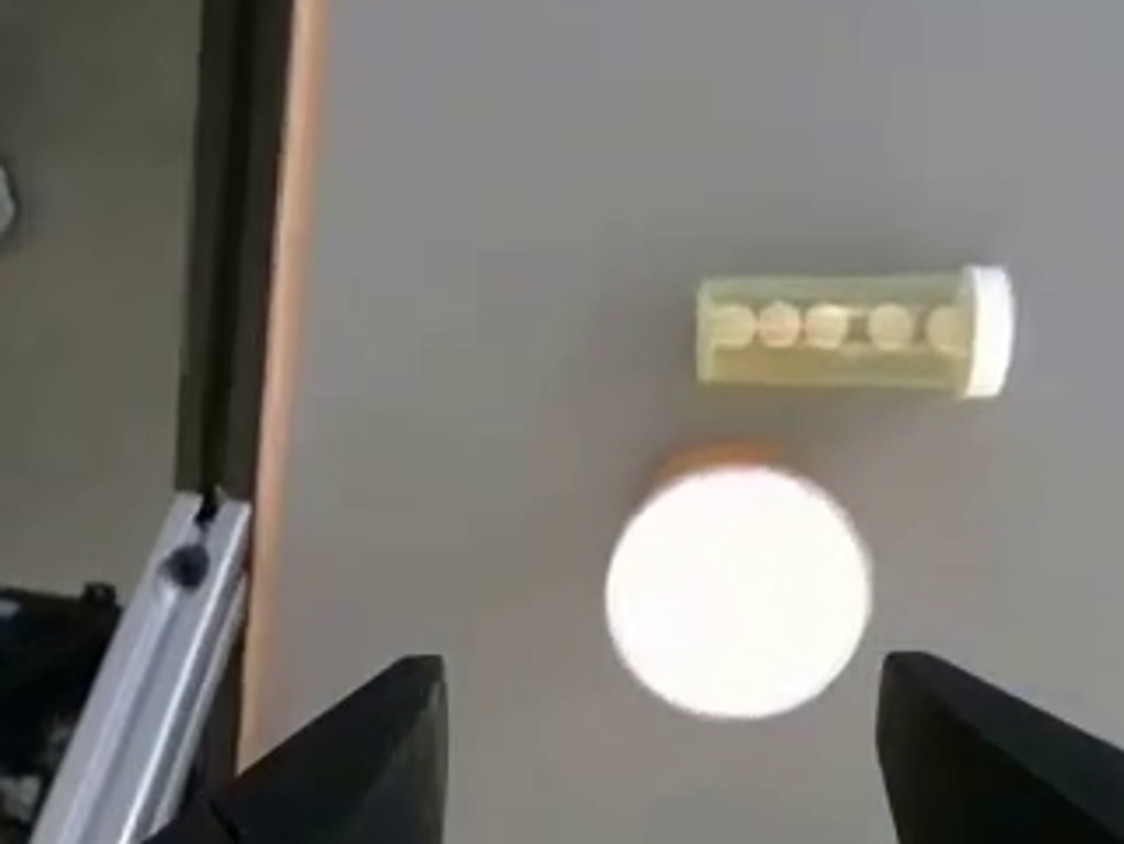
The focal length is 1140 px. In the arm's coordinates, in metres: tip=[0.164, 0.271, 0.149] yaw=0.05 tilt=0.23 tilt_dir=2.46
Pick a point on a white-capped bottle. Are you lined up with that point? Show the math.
White-capped bottle: at (737, 586)
Going straight down, the gripper lands at: (724, 536)
Offset right in the image ≈ 0.003 m
Offset up in the image ≈ -0.009 m
Image right, in the arm's axes = (cos(yaw), sin(yaw)) = (cos(0.05), sin(0.05)) = (0.999, 0.050)
Image up, in the arm's axes = (-sin(yaw), cos(yaw)) = (-0.050, 0.999)
Move = offset right × image right + offset up × image up = 0.003 × (0.999, 0.050) + (-0.009) × (-0.050, 0.999) = (0.003, -0.009) m
Goal = tip + move = (0.164, 0.271) + (0.003, -0.009) = (0.167, 0.262) m
Distance to move = √(0.003² + (-0.009)²) = 0.009 m
Lined up (within 0.02 m)? 0.009 < 0.02, so yes
